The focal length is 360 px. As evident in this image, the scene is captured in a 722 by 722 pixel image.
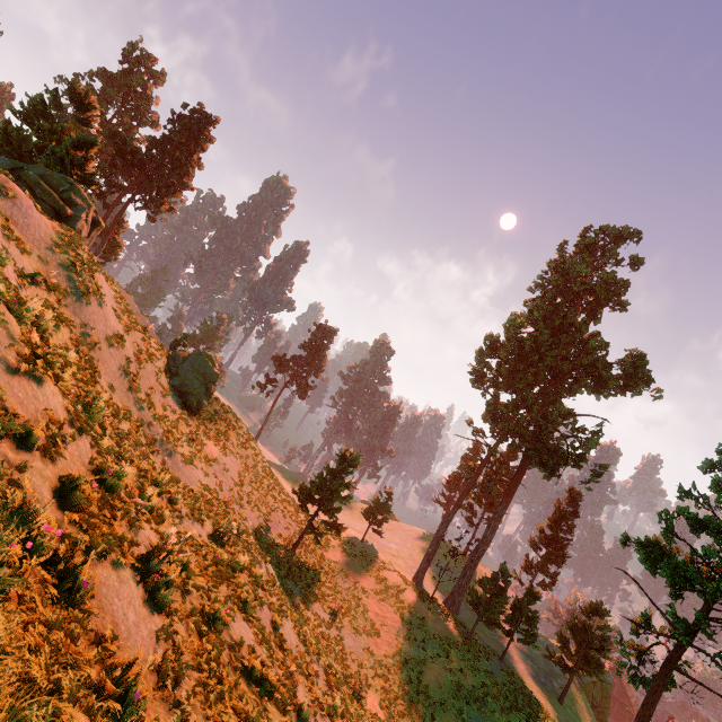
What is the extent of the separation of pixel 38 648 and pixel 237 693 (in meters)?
4.68

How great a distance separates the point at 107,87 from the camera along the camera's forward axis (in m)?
50.0

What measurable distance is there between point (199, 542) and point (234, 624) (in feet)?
10.4

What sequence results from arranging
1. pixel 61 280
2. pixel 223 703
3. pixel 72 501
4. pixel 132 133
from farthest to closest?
pixel 132 133
pixel 61 280
pixel 223 703
pixel 72 501

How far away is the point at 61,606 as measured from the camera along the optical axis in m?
4.01

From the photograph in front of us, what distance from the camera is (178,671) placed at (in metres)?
5.14

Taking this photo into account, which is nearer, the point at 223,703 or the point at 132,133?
the point at 223,703

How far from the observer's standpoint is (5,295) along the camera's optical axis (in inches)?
224

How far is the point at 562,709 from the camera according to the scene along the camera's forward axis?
2964 cm

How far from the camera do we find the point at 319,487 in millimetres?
27188

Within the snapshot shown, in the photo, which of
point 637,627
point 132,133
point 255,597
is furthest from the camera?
point 132,133

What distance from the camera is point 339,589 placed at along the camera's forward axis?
85.6 ft

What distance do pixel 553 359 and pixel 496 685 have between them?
23.7 meters

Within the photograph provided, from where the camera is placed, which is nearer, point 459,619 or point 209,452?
point 209,452

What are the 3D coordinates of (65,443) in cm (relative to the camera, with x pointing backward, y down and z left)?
(-588, 135, 480)

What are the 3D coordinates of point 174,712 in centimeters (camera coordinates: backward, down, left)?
(-473, 460, 245)

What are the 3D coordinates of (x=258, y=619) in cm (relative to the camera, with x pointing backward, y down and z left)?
(-977, 701, 276)

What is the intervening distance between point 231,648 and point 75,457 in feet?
16.7

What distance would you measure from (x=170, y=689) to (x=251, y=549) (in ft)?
31.2

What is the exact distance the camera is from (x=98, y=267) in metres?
17.5

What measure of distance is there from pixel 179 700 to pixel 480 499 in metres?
49.9

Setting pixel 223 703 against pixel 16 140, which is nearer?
pixel 223 703

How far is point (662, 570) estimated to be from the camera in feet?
64.6
